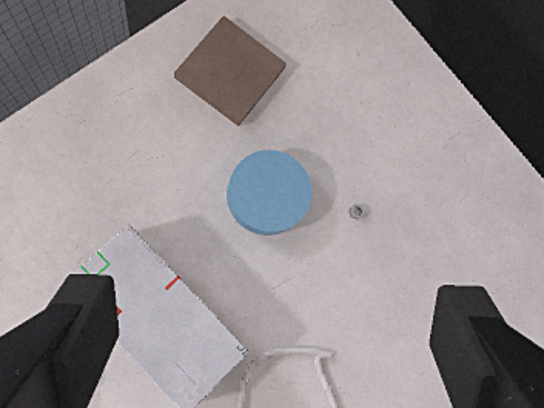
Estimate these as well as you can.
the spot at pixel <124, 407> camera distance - 35.4 centimetres.
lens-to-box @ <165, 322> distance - 33.3 centimetres.
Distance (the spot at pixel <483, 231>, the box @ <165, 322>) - 24.2 centimetres.
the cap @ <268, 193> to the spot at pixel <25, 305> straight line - 17.2 centimetres.
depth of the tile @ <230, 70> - 39.9 centimetres.
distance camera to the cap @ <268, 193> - 37.8 centimetres.
